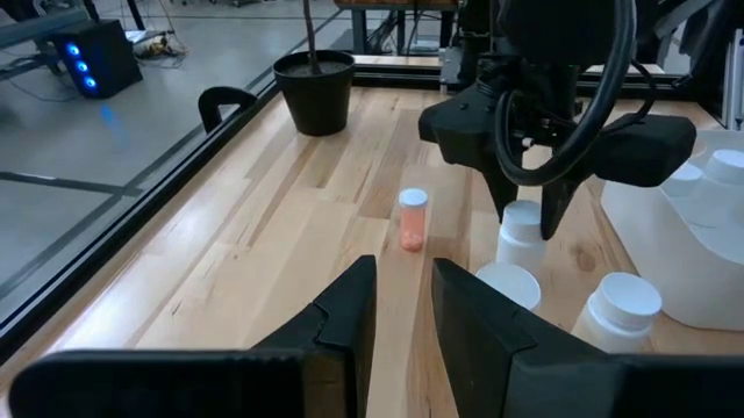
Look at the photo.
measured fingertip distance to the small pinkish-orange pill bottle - 240 mm
